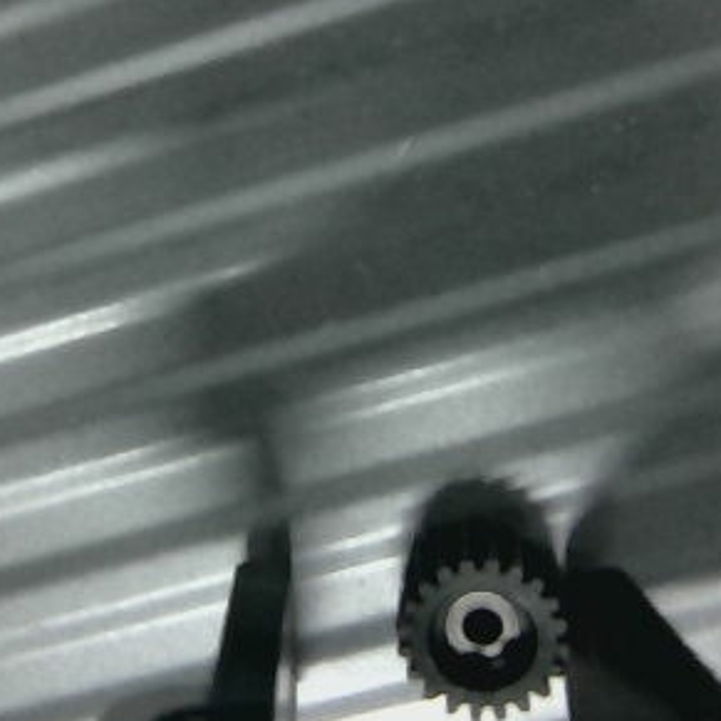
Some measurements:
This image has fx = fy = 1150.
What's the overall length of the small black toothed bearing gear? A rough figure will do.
28 millimeters.
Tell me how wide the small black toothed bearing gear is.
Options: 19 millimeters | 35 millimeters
19 millimeters
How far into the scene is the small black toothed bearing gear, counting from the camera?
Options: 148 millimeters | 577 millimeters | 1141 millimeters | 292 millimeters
148 millimeters
